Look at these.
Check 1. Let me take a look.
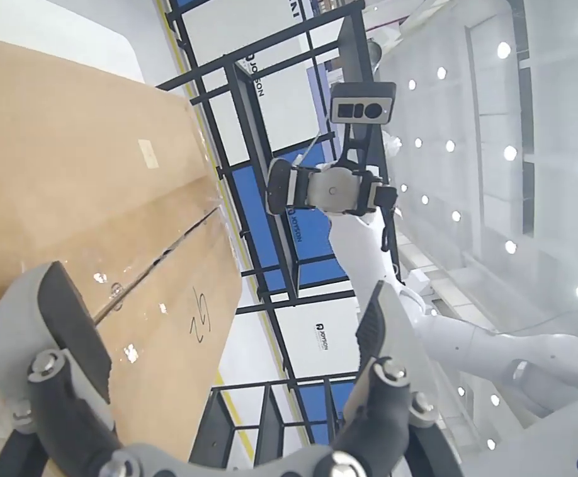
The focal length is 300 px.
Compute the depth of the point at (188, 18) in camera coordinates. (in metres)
2.617 m
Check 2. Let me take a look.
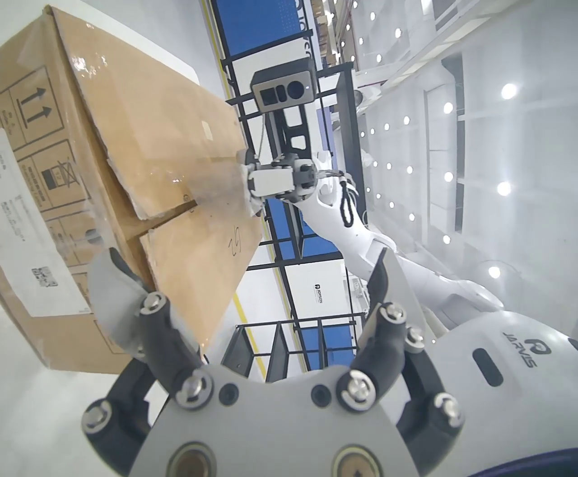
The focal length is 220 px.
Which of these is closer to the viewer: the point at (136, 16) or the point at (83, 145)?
the point at (83, 145)
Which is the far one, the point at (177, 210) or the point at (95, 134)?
the point at (177, 210)
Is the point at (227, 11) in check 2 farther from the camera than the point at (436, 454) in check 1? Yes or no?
yes
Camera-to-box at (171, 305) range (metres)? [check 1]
0.197 m
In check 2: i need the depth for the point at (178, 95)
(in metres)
0.194 m
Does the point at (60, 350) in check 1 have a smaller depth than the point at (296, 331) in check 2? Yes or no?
yes
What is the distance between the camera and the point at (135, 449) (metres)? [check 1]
0.054 m
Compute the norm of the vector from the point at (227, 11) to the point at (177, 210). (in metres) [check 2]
3.438 m
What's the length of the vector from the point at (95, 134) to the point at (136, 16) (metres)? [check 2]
1.885 m
